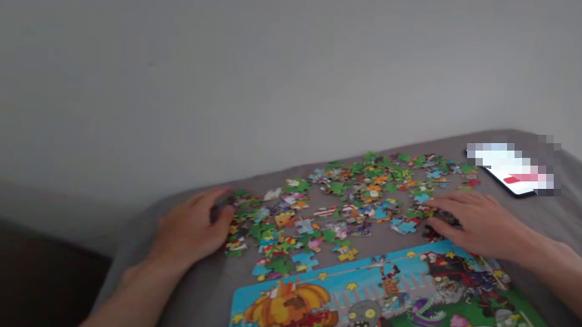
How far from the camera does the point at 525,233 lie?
0.19 meters

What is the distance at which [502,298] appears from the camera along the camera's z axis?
0.19 metres

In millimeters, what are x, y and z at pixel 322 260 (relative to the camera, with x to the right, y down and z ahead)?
(32, 155, 315)

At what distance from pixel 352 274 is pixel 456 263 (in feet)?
0.40

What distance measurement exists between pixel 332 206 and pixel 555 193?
1.062 feet

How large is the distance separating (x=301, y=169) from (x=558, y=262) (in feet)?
1.31

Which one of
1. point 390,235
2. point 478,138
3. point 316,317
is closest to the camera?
point 316,317

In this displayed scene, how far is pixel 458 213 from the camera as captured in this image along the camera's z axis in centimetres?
24.3

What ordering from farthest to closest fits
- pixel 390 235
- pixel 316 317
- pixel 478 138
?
pixel 478 138 > pixel 390 235 > pixel 316 317

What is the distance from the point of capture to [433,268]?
0.25 meters

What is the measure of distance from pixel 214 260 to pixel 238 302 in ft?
0.28

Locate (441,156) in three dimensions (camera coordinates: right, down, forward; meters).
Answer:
(0.246, -0.025, 0.416)

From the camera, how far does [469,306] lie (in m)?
0.20

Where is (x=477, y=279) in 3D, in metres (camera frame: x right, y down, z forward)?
(0.187, 0.161, 0.216)

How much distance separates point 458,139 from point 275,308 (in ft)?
1.46

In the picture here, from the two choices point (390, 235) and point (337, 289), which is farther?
point (390, 235)

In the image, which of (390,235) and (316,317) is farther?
(390,235)

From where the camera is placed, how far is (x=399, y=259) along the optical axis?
10.80 inches

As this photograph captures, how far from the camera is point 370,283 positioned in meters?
0.26

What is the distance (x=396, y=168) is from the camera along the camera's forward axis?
1.398 ft

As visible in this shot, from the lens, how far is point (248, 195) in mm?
460

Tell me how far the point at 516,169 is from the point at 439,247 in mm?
215
